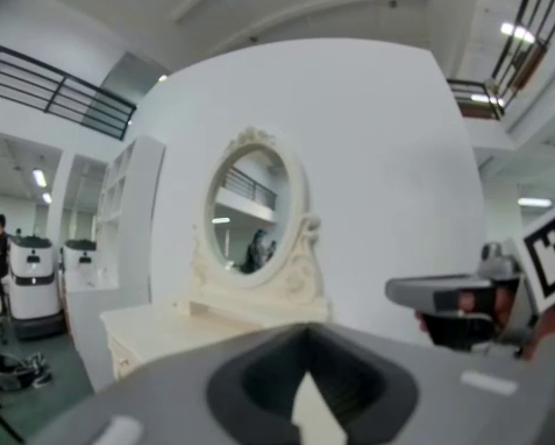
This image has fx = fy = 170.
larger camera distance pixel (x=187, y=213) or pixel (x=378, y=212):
pixel (x=187, y=213)
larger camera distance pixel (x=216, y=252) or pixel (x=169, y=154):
pixel (x=169, y=154)
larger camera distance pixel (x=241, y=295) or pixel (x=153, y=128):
pixel (x=153, y=128)
